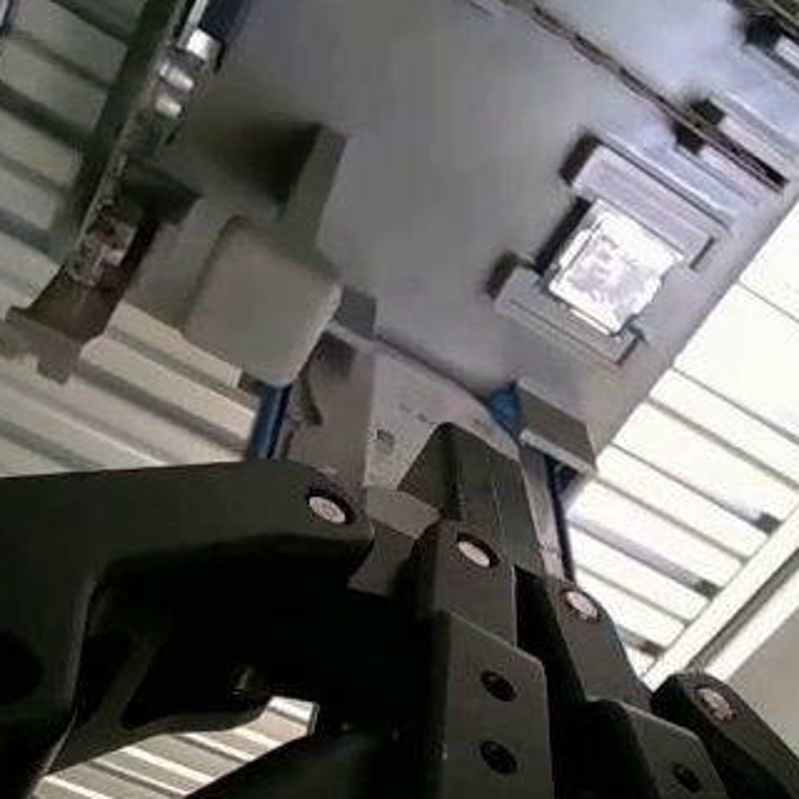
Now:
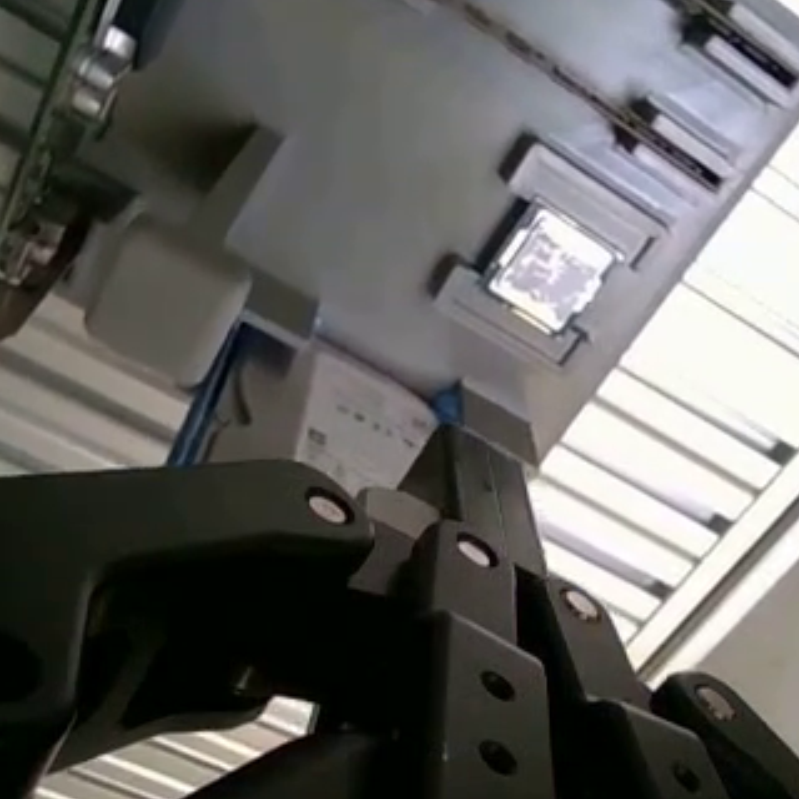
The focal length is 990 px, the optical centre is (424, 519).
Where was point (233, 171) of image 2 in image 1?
[309, 172]
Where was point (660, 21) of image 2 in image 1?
[724, 22]
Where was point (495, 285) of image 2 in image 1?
[555, 286]
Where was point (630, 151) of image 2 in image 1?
[694, 151]
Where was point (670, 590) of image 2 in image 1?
[717, 589]
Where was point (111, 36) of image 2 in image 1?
[194, 38]
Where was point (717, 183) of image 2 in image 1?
[782, 184]
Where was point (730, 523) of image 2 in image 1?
[778, 522]
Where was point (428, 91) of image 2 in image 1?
[492, 92]
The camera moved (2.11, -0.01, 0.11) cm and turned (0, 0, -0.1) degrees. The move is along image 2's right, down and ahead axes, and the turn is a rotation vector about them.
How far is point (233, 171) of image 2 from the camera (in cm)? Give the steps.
In image 1: (309, 172)
Lens distortion: small
Without the rotation = (309, 172) rotated by (0, 0, 0.1) degrees = (310, 172)
Shift in x = 310 − 233 = 77 px
Pixels from centre = 310 − 424 = -114 px
Depth = (focal length × move right − pixels from centre × move ahead) / shift = (990 × 2.11 − (-114) × 0.11) / 77 = (2088.9 − (-12.54)) / 77 = 2101.44 / 77 = 27.3 cm
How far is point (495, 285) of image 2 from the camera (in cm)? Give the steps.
In image 1: (555, 286)
Lens distortion: small
Without the rotation = (555, 286) rotated by (0, 0, 0.1) degrees = (555, 286)
Shift in x = 555 − 495 = 60 px
Pixels from centre = 555 − 424 = 131 px
Depth = (focal length × move right − pixels from centre × move ahead) / shift = (990 × 2.11 − 131 × 0.11) / 60 = (2088.9 − 14.41) / 60 = 2074.49 / 60 = 34.6 cm
